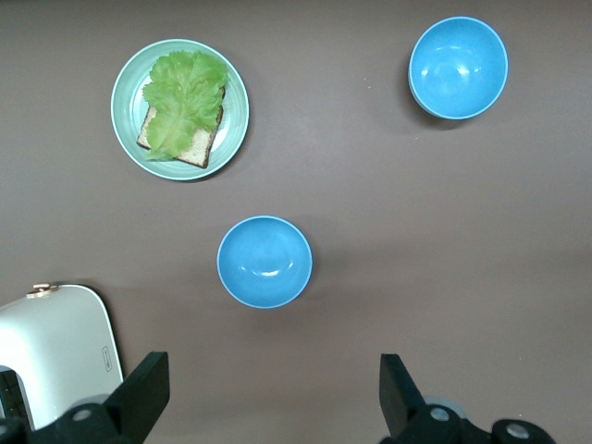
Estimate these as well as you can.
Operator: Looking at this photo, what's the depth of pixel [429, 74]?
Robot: Maybe 525 mm.
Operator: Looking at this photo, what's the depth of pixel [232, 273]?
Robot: Maybe 538 mm.
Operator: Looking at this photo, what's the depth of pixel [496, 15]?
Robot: Maybe 525 mm.
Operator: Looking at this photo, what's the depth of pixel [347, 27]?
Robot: Maybe 527 mm.
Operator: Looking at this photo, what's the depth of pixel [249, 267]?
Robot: Maybe 551 mm.
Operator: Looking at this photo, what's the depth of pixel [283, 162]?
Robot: Maybe 547 mm.
